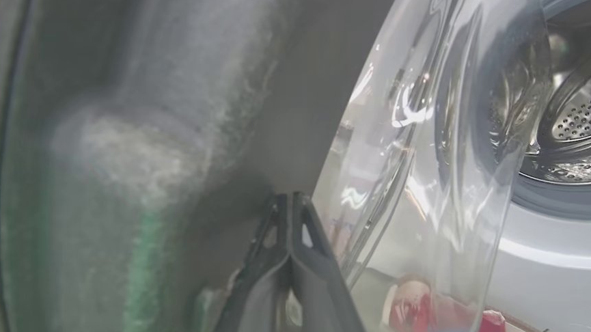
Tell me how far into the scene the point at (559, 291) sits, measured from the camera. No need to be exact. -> Approximately 53 cm
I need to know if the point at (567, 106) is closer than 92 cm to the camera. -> Yes
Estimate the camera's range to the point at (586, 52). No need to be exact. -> Approximately 40 cm
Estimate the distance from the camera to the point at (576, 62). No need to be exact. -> Approximately 41 cm
